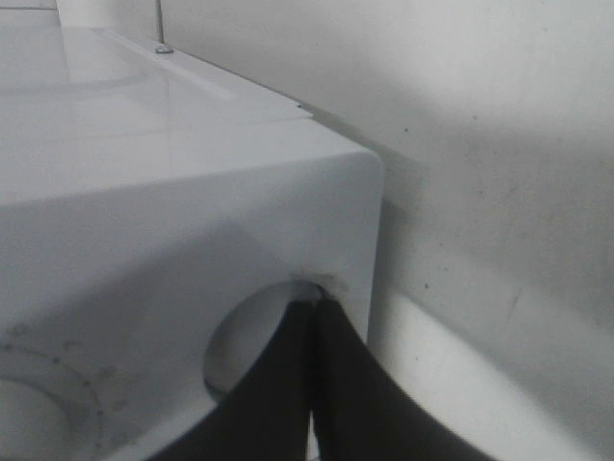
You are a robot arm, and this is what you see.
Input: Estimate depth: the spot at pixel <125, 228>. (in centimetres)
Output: Approx. 8.5 cm.
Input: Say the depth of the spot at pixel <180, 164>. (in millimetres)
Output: Approx. 93 mm.
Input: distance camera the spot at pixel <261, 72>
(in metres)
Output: Approx. 0.194 m.
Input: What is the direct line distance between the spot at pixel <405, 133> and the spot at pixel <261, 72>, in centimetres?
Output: Approx. 9.0 cm.
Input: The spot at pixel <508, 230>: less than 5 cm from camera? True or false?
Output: False.
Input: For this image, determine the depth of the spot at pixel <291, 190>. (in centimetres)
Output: Approx. 9.9 cm.
